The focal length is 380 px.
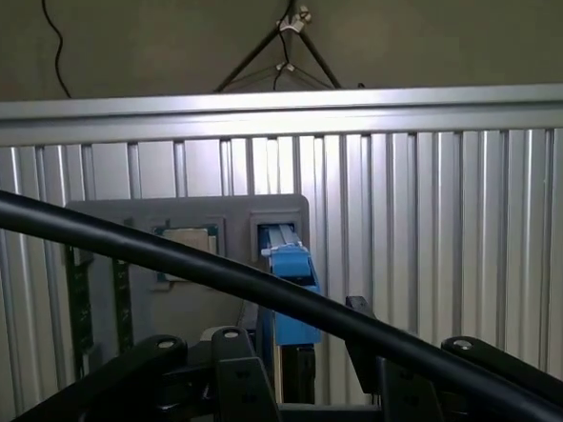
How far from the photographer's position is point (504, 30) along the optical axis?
1176 mm

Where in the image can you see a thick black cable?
(86, 229)

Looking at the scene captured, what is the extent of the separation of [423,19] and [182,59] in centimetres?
75.9

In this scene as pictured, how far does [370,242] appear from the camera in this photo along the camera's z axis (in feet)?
1.084

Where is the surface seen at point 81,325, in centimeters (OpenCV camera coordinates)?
(-16.6, 9.5, 30.6)

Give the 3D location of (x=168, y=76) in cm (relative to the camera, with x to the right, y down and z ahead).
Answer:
(-34.4, -40.8, 112.6)

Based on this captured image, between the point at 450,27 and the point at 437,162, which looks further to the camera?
the point at 450,27

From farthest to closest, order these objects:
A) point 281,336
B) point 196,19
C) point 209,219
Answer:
1. point 196,19
2. point 209,219
3. point 281,336

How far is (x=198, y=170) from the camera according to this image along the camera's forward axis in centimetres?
31.8

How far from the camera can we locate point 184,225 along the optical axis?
30.8cm

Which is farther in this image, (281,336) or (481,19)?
(481,19)

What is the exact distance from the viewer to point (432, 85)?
1177mm

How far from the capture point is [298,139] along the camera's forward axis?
12.62 inches

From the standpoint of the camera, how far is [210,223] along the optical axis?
307 mm

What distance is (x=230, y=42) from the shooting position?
1.128 m

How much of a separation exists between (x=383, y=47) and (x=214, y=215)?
3.487 ft

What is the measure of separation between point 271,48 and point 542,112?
2.796 ft

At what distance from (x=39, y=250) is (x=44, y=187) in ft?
0.181
